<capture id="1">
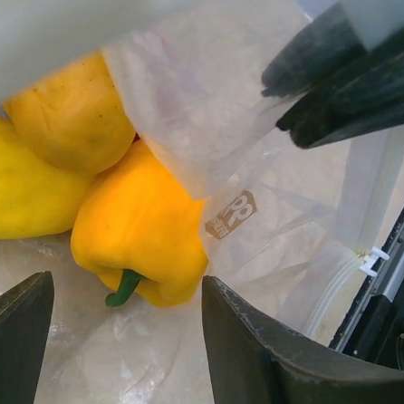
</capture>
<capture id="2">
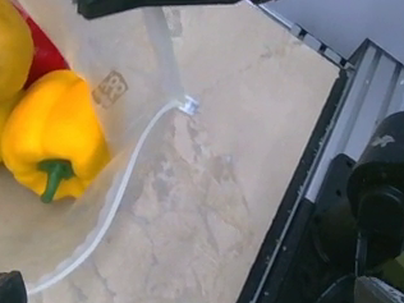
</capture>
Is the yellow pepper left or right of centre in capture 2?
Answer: left
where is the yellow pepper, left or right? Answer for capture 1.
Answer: left
